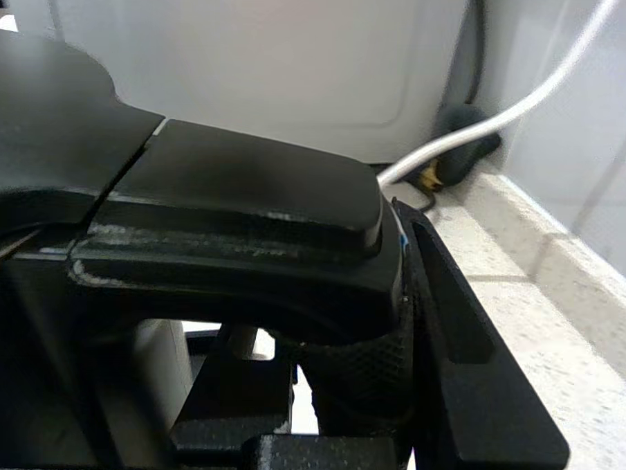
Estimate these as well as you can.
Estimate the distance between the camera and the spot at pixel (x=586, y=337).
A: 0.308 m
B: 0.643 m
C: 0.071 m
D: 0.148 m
A

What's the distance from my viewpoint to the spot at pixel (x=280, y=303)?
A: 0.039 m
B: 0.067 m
B

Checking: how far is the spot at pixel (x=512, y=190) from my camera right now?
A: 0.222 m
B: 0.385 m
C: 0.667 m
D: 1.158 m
B

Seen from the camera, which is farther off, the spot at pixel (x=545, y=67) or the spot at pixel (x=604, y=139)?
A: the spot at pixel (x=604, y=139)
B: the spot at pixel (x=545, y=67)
B

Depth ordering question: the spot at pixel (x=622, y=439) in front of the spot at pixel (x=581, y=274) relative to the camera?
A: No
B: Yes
B

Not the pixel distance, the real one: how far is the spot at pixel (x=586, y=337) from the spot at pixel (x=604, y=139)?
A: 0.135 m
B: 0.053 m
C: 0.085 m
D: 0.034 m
A

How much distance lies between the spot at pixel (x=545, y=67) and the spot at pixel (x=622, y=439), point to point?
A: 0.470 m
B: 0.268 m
B

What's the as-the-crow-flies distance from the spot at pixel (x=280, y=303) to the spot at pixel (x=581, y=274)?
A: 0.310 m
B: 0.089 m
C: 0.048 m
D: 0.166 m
A

